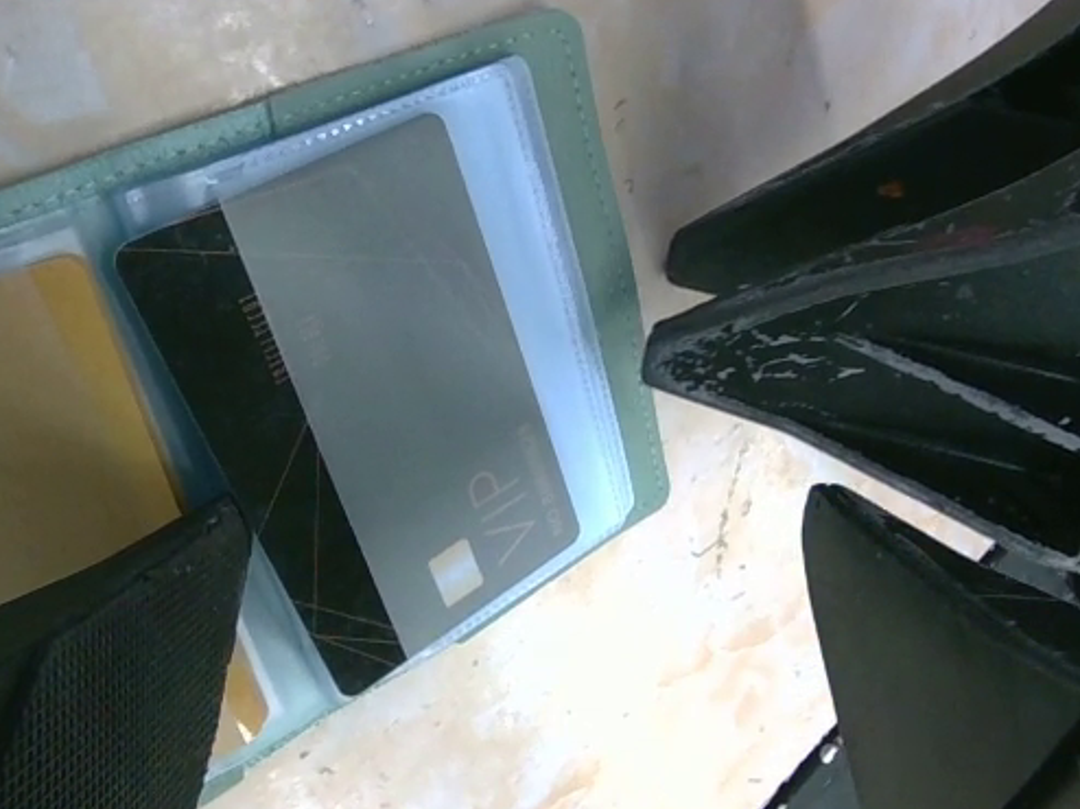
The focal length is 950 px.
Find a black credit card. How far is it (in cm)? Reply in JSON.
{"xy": [370, 353], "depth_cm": 15.7}
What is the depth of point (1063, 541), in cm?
15.3
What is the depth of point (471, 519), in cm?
17.8
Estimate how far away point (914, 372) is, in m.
0.15
